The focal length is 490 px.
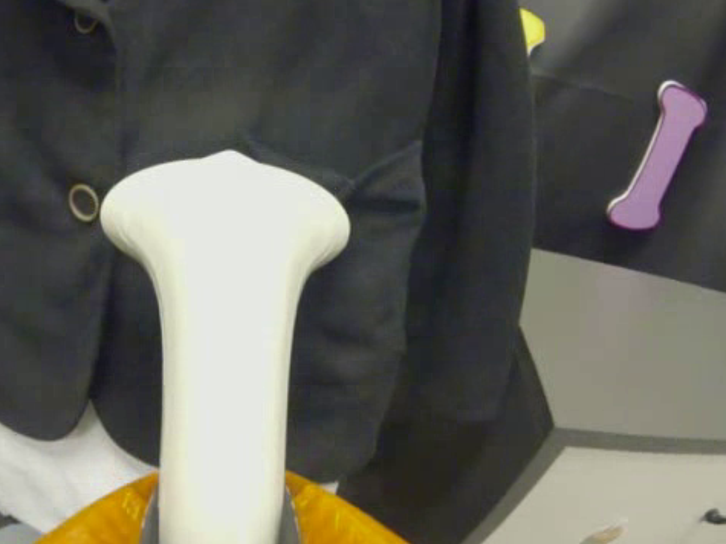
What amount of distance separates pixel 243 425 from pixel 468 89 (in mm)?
250

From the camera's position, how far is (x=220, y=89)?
0.754 ft

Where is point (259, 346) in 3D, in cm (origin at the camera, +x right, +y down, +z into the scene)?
(-2.7, 2.3, 12.9)

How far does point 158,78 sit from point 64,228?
0.112 meters

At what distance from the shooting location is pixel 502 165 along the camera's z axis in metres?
0.277

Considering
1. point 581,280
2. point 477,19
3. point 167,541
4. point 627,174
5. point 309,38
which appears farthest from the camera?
point 627,174

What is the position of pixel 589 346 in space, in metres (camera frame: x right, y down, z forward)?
(0.164, 0.056, 0.319)

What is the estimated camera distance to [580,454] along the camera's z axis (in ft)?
0.833

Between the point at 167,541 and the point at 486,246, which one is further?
the point at 486,246

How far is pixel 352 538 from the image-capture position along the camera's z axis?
0.102m

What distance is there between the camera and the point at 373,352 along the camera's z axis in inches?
10.99

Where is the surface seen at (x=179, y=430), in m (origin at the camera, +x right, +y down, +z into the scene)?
(-0.045, 0.047, 0.114)

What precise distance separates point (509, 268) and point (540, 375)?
76mm

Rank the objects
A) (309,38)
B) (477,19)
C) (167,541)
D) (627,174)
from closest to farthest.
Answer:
(167,541)
(309,38)
(477,19)
(627,174)

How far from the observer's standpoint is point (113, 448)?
28.6 centimetres

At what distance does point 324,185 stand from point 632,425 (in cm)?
23.9

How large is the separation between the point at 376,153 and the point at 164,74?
122mm

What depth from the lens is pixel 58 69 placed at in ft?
0.716

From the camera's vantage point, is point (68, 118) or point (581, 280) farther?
point (581, 280)

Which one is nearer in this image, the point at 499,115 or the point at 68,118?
the point at 68,118

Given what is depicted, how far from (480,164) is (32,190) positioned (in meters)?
0.266

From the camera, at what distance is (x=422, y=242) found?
311 mm

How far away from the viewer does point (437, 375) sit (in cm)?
32.1
